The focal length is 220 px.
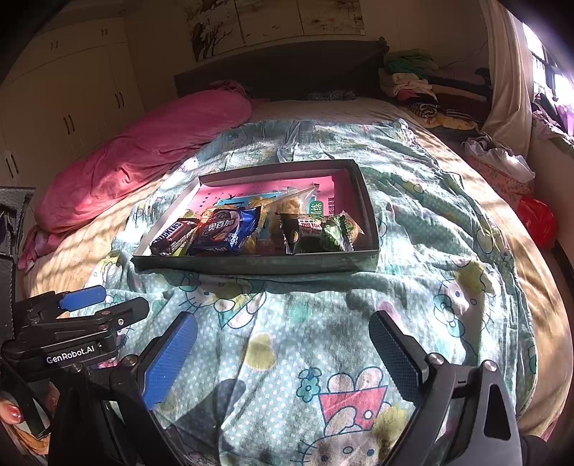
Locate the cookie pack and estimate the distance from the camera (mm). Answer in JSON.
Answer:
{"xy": [224, 231], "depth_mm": 216}

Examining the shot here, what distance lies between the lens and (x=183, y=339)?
9.6 cm

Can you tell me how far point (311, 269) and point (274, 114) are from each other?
115.1 cm

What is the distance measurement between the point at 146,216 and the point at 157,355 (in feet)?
1.369

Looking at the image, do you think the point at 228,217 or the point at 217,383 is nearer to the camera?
the point at 217,383

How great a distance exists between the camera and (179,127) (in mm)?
684

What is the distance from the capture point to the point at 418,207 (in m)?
0.259

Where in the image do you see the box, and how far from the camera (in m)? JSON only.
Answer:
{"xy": [251, 263], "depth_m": 0.217}

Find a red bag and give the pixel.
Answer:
[537, 220]

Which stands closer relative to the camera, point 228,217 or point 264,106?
point 228,217

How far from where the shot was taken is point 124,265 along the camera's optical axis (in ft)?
0.841

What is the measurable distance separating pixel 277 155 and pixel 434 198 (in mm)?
361

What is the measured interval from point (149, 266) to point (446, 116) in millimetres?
1792

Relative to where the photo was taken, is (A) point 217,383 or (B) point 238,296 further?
(B) point 238,296

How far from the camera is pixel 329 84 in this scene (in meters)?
1.526

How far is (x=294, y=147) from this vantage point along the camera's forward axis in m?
0.533

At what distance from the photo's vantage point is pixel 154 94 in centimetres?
183.0

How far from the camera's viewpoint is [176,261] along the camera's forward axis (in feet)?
0.770

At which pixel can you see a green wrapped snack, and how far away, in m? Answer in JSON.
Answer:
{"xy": [339, 229], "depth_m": 0.205}

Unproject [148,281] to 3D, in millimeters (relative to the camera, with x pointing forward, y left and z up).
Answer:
(235, 170, -38)

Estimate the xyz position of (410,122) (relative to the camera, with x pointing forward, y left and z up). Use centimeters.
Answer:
(69.8, -52.9, 54.0)
